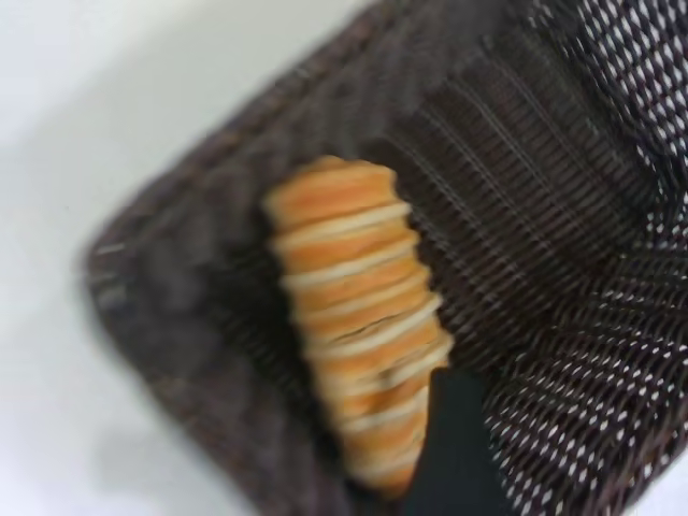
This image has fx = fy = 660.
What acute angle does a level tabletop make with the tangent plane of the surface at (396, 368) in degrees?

13 deg

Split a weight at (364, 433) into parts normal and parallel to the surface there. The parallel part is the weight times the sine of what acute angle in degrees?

29 deg

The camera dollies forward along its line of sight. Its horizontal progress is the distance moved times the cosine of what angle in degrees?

76 deg

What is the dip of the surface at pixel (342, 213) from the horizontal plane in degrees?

12 deg

